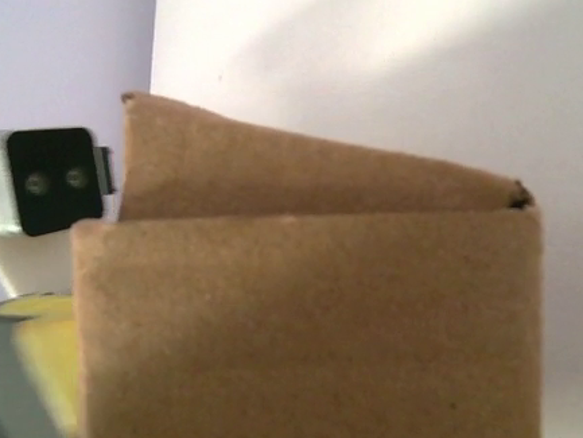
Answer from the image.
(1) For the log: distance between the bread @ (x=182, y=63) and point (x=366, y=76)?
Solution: bread not found
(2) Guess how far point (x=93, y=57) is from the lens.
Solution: approx. 68.5 centimetres
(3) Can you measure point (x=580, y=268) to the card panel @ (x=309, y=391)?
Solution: approx. 14.2 centimetres
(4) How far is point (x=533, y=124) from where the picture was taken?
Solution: approx. 18.2 centimetres
